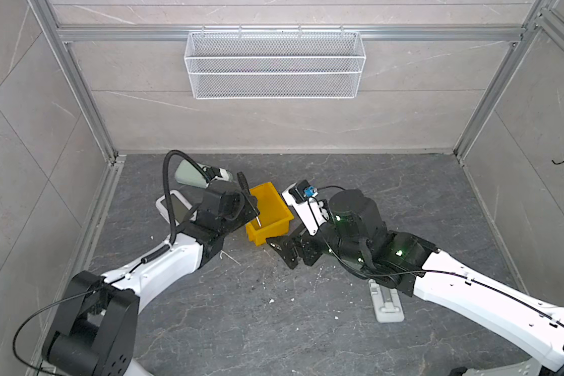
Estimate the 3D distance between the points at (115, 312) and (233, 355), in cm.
46.1
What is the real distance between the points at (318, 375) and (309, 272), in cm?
24.5
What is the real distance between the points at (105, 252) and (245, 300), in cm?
40.8
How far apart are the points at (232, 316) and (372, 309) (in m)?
0.34
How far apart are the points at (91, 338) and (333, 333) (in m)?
0.56
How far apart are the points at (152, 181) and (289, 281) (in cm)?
53.9
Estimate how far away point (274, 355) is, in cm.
83.0
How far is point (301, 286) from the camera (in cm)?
93.4
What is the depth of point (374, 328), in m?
0.87
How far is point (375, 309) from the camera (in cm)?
88.6
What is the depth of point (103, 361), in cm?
43.8
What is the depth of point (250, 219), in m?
0.81
